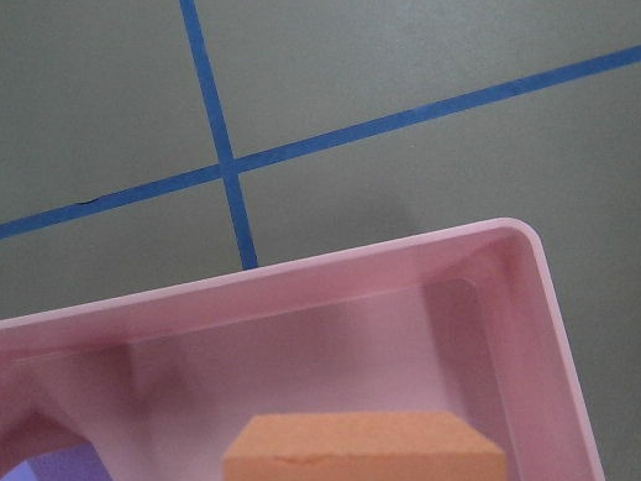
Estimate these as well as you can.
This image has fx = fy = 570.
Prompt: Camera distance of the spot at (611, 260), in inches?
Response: ~13.2 inches

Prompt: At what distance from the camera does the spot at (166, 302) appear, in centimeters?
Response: ~26.0 centimeters

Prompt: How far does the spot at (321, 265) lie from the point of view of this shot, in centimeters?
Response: ~24.5 centimeters

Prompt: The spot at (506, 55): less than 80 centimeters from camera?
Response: Yep

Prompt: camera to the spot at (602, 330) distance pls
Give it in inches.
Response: ~12.9 inches

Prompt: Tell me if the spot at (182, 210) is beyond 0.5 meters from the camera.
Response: Nope

